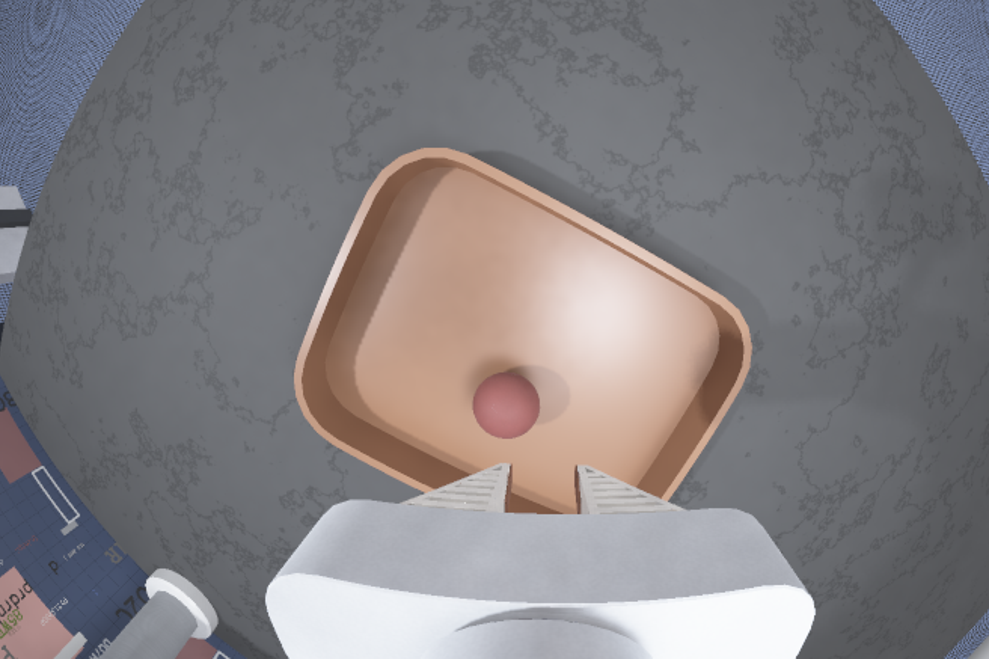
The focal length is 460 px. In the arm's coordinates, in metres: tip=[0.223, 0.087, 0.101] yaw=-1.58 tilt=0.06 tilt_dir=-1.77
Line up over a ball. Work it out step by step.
Ball: pixel (505, 404)
Spot straight below the gripper: (533, 359)
Gap right in the picture ~ -0.016 m
Gap up in the picture ~ -0.015 m
Picture right, in the arm's axes = (cos(yaw), sin(yaw)) = (cos(-1.58), sin(-1.58)) = (-0.009, -1.000)
Picture up, in the arm's axes = (-sin(yaw), cos(yaw)) = (1.000, -0.009)
Move = gap right * picture right + gap up * picture up = -0.016 * (-0.009, -1.000) + (-0.015) * (1.000, -0.009) = (-0.015, 0.016) m
Target = tip + move = (0.223, 0.087) + (-0.015, 0.016) = (0.208, 0.103) m
Length of the move = sqrt((-0.015)**2 + 0.016**2) = 0.022 m
Lined up already (within 0.02 m)? 0.022 >= 0.02, so no
